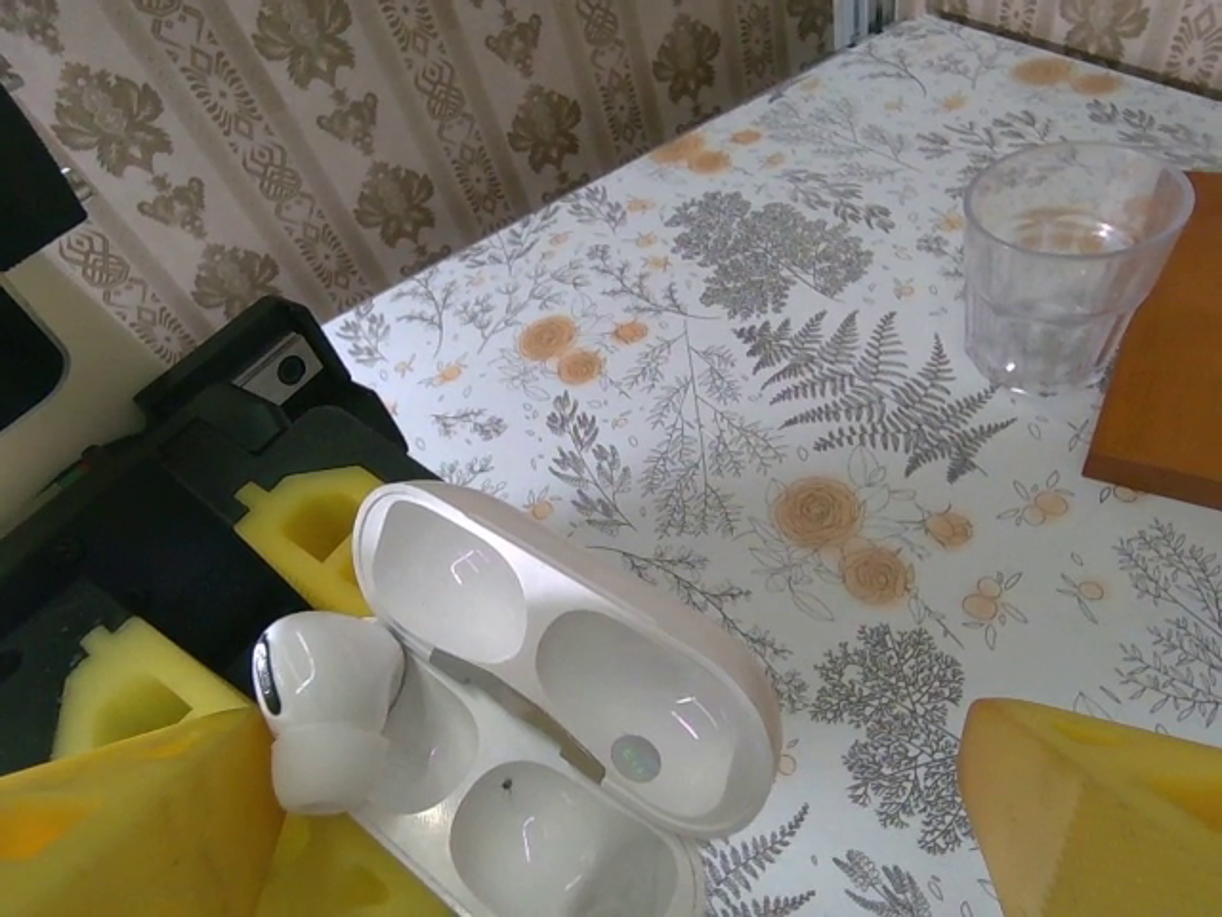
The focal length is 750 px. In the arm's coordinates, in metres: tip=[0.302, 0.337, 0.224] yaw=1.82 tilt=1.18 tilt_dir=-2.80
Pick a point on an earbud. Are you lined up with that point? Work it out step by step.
Earbud: pixel (329, 669)
Going straight down, the gripper lands at: (626, 742)
Gap right in the picture ≈ -0.029 m
Gap up in the picture ≈ 0.002 m
Picture right, in the arm's axes = (cos(yaw), sin(yaw)) = (cos(1.82), sin(1.82)) = (-0.247, 0.969)
Picture up, in the arm's axes = (-sin(yaw), cos(yaw)) = (-0.969, -0.247)
Move = gap right × picture right + gap up × picture up = -0.029 × (-0.247, 0.969) + 0.002 × (-0.969, -0.247) = (0.005, -0.029) m
New position = tip + move = (0.302, 0.337) + (0.005, -0.029) = (0.307, 0.308) m
Distance to move = √(0.005² + (-0.029)²) = 0.029 m
Lined up (within 0.02 m)? 0.029 ≥ 0.02, so no
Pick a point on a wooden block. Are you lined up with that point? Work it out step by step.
Wooden block: pixel (1156, 444)
Going straight down, the gripper lands at: (626, 742)
Gap right in the picture ≈ 0.189 m
Gap up in the picture ≈ 0.172 m
Picture right, in the arm's axes = (cos(yaw), sin(yaw)) = (cos(1.82), sin(1.82)) = (-0.247, 0.969)
Picture up, in the arm's axes = (-sin(yaw), cos(yaw)) = (-0.969, -0.247)
Move = gap right × picture right + gap up × picture up = 0.189 × (-0.247, 0.969) + 0.172 × (-0.969, -0.247) = (-0.213, 0.141) m
New position = tip + move = (0.302, 0.337) + (-0.213, 0.141) = (0.089, 0.478) m
Distance to move = √((-0.213)² + 0.141²) = 0.255 m
Lined up (within 0.02 m)? 0.255 ≥ 0.02, so no
